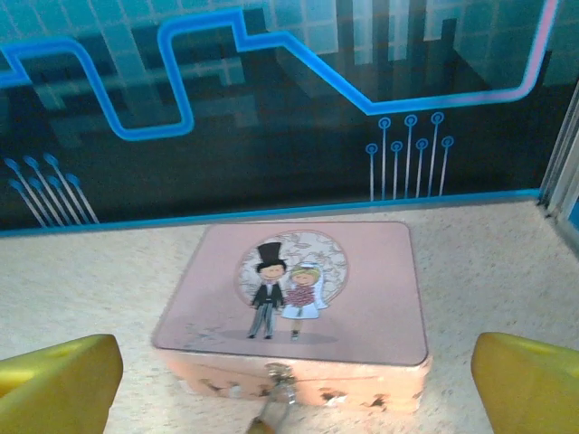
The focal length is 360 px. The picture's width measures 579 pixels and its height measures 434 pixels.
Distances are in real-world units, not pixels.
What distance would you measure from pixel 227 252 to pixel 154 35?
0.301 meters

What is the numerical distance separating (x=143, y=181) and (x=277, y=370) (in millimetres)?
428

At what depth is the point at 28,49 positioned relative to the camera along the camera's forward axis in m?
0.474

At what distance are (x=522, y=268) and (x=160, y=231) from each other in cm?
53.0

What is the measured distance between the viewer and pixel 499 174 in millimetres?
548

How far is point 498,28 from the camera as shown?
0.426 m

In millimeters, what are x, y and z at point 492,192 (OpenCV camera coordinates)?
(326, -46, 567)

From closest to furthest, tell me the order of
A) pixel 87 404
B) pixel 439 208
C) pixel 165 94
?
1. pixel 87 404
2. pixel 165 94
3. pixel 439 208

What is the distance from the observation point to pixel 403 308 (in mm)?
310

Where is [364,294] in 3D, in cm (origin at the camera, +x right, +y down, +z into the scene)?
(6.8, 6.8, 32.8)

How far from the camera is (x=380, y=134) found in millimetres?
521

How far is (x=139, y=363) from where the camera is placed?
40.2 centimetres

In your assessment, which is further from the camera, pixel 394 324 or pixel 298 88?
pixel 298 88

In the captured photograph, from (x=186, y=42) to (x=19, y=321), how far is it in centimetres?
43.9

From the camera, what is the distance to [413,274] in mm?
338

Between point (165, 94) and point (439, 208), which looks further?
point (439, 208)

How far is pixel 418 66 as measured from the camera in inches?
18.08
